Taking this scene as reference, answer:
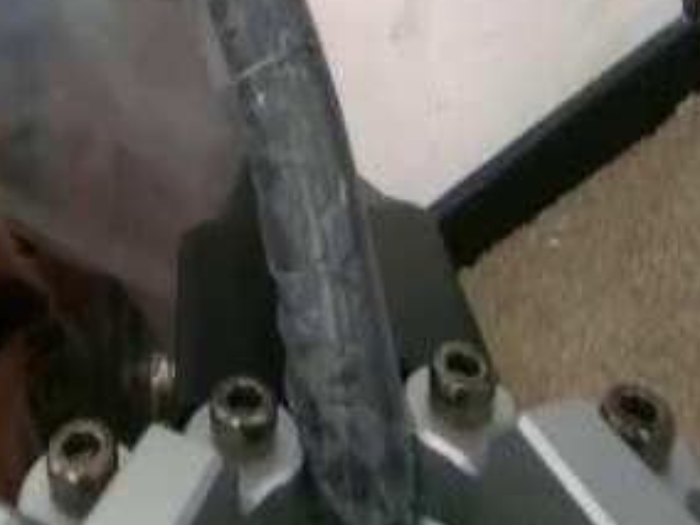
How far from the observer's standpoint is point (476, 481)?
91 mm

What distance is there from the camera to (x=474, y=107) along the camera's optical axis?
515 millimetres

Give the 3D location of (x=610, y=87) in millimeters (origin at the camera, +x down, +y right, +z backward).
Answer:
(-85, 163, -545)

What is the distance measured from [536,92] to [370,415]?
0.465 m

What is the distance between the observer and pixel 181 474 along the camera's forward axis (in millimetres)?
78

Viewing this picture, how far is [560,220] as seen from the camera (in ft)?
1.824

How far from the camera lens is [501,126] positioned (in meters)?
0.531

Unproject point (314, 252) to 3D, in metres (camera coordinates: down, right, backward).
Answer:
(-0.001, -0.004, -0.092)

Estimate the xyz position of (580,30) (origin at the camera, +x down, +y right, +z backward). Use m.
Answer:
(-0.109, 0.140, -0.523)

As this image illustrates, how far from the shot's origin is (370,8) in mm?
452

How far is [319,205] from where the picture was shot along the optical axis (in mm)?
94

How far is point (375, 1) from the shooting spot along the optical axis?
1.479 feet

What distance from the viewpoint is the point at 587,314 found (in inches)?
20.42
